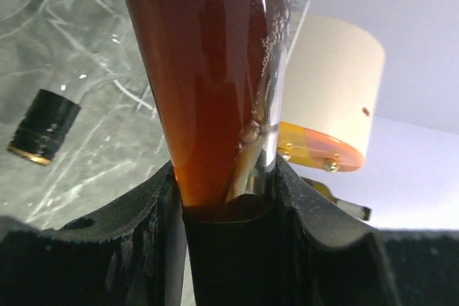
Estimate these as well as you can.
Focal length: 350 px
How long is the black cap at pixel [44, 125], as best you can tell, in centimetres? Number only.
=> 4.5
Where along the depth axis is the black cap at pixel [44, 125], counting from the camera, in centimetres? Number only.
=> 22.7
